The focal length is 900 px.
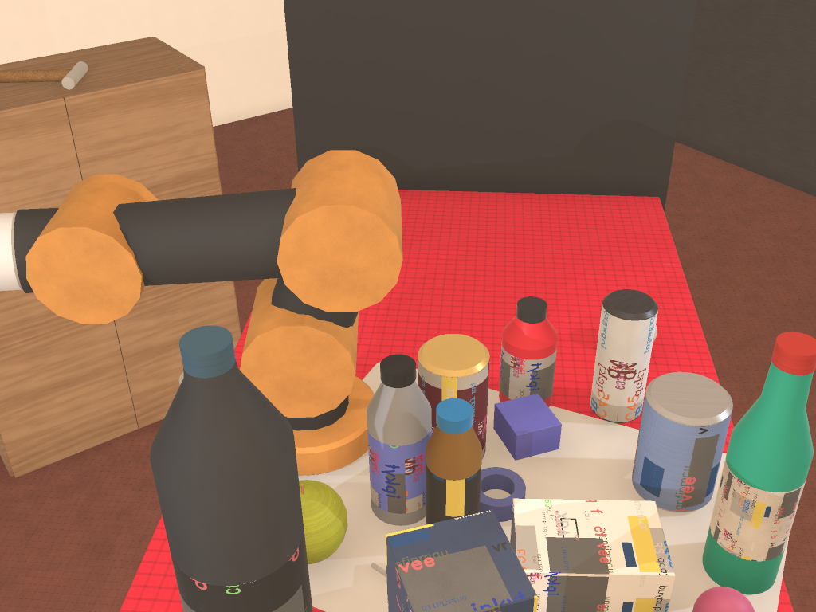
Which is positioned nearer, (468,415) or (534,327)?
(468,415)

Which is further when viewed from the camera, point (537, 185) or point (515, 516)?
point (537, 185)

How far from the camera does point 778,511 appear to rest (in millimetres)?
690

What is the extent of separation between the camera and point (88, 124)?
193.7 cm

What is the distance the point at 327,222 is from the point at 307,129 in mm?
673

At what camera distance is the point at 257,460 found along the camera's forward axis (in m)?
0.53

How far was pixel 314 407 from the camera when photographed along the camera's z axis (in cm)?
83.3

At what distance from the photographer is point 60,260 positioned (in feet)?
2.66

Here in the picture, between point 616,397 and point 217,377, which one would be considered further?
point 616,397

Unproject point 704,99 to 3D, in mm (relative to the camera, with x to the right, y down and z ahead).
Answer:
(1240, -866, 3770)

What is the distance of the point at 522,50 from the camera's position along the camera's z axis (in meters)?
1.27

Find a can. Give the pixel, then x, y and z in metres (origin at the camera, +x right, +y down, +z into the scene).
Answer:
[680, 441], at (0.234, 0.116, 0.771)

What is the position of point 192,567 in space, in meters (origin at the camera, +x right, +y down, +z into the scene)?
(-0.134, 0.163, 0.560)

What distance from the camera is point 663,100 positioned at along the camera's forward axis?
50.84 inches

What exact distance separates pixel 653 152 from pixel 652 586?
80.5 centimetres

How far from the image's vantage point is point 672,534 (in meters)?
0.80

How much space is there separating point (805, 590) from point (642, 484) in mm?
1316

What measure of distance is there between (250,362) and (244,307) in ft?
6.88
